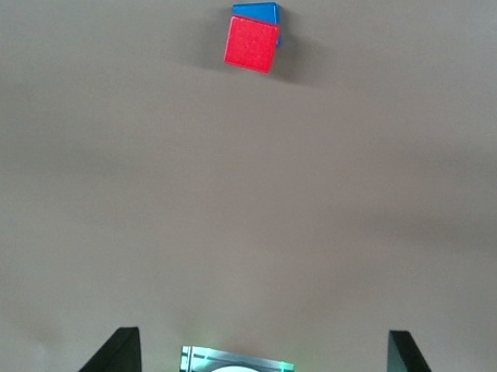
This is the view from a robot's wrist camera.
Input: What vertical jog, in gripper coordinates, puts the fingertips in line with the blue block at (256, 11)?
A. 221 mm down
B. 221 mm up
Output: B
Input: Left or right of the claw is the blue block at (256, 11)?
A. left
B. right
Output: A
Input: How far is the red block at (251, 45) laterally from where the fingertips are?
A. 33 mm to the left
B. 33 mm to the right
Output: A
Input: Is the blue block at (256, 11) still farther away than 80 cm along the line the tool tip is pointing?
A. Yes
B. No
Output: B
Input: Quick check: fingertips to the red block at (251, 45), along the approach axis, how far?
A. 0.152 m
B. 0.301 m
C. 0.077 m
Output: B
